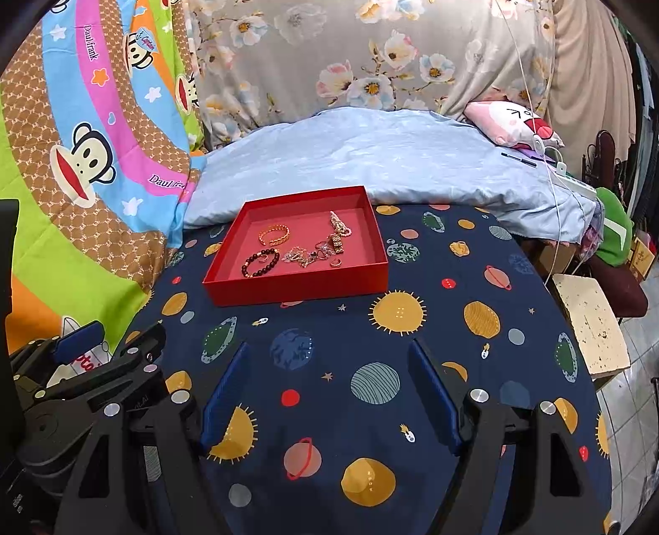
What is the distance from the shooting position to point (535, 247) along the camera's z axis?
0.519 m

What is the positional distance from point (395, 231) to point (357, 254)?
0.301ft

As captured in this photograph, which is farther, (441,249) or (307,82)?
(307,82)

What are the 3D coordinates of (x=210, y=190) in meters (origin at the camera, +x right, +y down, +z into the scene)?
(-0.308, -0.203, 0.607)

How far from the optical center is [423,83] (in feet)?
3.041

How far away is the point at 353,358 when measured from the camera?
26.7 cm

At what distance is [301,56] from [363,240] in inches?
39.56

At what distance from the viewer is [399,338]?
277 millimetres

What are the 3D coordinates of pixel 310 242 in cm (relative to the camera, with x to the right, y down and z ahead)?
(-3.2, -4.3, 44.2)

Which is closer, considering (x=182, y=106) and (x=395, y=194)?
(x=395, y=194)

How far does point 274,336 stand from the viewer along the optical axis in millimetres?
299

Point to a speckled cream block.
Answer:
[591, 327]

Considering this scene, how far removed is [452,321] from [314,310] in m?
0.173

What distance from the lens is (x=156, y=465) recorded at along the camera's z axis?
0.559 feet

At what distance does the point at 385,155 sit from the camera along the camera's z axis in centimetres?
66.6

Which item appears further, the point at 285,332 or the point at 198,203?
the point at 198,203

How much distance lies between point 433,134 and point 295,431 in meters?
1.035

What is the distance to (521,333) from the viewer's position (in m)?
0.250
